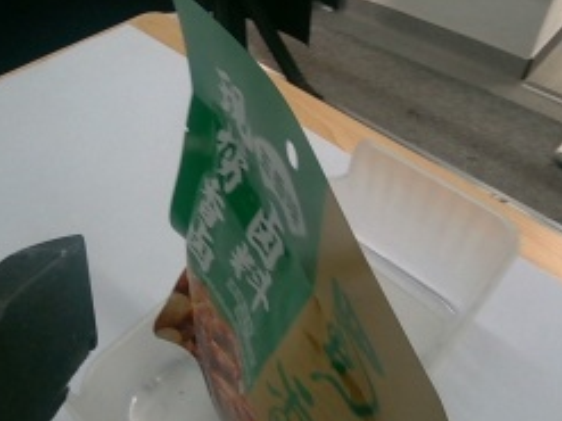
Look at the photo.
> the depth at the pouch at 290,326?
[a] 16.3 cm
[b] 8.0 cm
[a]
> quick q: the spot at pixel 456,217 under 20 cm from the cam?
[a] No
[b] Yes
[a]
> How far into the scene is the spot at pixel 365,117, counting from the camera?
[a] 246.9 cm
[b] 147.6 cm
[b]
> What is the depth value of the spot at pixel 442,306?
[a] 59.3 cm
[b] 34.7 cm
[b]
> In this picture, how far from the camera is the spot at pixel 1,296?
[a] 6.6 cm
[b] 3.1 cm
[a]
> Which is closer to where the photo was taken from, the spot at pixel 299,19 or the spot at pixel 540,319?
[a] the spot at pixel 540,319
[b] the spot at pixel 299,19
[a]
